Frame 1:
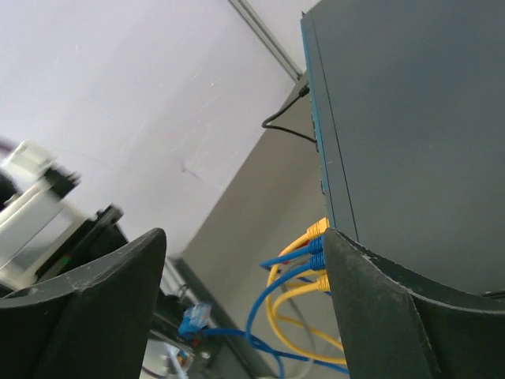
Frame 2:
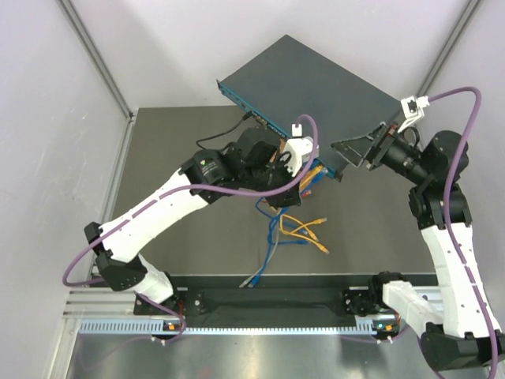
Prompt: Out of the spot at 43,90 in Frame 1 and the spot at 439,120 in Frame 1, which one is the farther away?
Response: Between the spot at 43,90 in Frame 1 and the spot at 439,120 in Frame 1, the greater distance from the camera belongs to the spot at 43,90 in Frame 1.

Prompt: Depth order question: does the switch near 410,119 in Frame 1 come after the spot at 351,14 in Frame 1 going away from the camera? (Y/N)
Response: N

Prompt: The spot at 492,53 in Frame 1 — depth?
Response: The distance from the camera to the spot at 492,53 in Frame 1 is 20.9 centimeters.

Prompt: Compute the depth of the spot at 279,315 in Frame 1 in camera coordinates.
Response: Measured from the camera, the spot at 279,315 in Frame 1 is 57.7 centimeters away.

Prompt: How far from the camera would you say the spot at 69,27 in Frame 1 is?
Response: The distance from the camera to the spot at 69,27 in Frame 1 is 68.9 centimeters.

